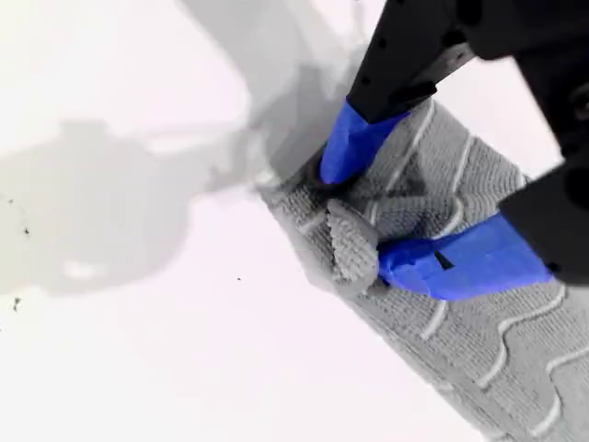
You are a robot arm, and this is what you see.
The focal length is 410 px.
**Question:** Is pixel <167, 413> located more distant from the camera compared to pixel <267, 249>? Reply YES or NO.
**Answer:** NO

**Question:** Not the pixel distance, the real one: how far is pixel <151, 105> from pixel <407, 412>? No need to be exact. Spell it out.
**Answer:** fourteen centimetres

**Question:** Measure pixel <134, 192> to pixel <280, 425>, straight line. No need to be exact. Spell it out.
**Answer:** nine centimetres

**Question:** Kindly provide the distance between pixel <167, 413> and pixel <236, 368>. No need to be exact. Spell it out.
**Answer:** two centimetres

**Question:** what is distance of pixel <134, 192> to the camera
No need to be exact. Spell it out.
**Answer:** fourteen centimetres

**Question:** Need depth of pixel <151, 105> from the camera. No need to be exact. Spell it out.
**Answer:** fifteen centimetres

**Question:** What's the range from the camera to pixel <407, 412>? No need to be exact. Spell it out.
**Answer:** fourteen centimetres

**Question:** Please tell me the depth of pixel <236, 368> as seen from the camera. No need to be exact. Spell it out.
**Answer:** thirteen centimetres

